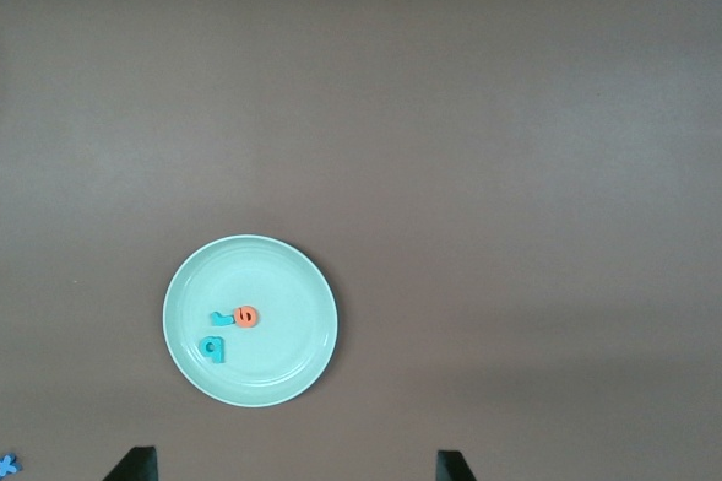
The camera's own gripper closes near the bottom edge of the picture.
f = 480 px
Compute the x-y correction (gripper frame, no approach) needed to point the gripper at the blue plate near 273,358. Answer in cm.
left: 5.5 and down: 6.9
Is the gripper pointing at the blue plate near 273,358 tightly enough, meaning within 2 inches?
no
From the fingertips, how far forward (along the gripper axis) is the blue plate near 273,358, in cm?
39.1
